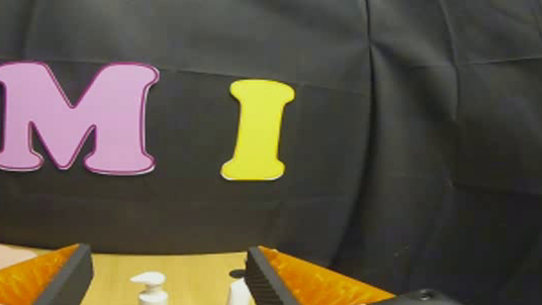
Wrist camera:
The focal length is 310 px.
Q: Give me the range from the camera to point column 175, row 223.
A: I'd estimate 66.6 centimeters.
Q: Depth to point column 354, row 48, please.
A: The camera is 81.7 centimeters from point column 354, row 48.
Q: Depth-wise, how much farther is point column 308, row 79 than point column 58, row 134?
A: Roughly 26.0 centimeters.
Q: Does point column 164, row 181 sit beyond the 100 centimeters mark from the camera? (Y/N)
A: N
